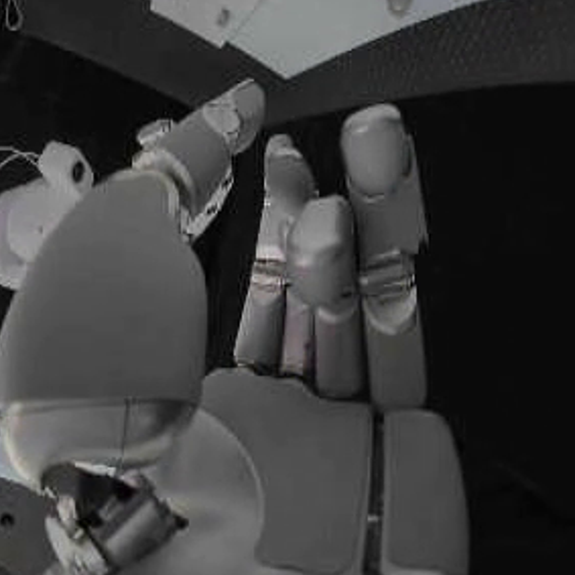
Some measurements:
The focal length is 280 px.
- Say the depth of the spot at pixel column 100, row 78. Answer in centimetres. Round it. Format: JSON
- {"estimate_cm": 83}
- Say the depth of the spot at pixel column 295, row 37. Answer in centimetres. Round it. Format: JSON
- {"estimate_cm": 26}
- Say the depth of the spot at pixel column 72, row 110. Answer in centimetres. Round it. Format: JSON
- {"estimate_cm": 81}
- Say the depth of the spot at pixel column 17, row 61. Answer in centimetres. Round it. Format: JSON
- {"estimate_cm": 59}
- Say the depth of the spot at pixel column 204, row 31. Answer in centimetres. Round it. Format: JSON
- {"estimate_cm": 26}
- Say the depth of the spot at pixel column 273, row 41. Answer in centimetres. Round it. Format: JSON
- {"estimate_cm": 28}
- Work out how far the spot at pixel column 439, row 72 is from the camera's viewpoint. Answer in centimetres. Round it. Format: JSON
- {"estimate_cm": 23}
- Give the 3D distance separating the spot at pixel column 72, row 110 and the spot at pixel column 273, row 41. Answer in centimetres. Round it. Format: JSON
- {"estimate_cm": 110}
